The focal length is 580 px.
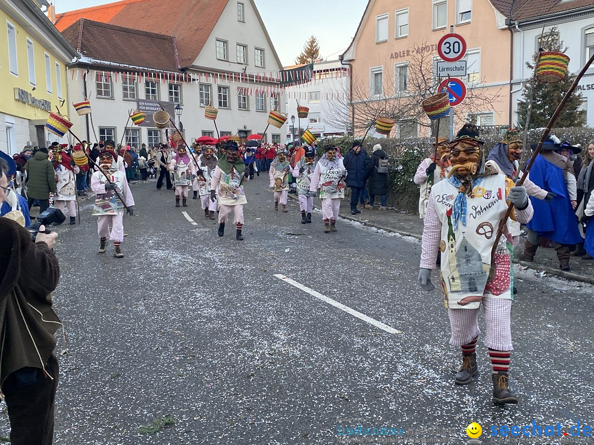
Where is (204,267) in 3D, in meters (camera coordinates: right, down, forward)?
(-1.34, 0.66, 8.48)

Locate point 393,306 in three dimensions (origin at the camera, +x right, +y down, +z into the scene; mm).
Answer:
(1051, 919, 6324)

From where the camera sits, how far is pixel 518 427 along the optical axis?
3576mm

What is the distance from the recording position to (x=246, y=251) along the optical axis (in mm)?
9820

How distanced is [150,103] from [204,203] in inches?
914

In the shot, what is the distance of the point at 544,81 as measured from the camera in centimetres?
467

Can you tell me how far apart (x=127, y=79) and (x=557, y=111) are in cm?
3378

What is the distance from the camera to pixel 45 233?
2840mm

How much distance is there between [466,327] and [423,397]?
58 centimetres

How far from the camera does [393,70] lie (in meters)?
33.9

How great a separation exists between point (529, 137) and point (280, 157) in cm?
728

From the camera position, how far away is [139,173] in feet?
100

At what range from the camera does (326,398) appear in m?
4.04

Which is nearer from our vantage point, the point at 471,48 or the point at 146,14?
the point at 471,48

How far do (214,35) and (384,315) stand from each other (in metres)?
38.3

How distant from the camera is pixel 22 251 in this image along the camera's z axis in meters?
2.47

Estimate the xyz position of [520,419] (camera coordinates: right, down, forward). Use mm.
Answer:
(1417, 1249, 3680)

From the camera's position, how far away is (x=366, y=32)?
35438 millimetres

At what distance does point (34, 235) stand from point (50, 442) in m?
1.02

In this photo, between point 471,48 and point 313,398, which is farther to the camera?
point 471,48

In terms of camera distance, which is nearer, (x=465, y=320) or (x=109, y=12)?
(x=465, y=320)

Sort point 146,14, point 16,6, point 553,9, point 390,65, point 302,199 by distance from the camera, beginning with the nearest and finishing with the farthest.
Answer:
point 302,199, point 16,6, point 553,9, point 390,65, point 146,14

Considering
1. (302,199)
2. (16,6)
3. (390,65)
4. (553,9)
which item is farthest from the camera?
(390,65)
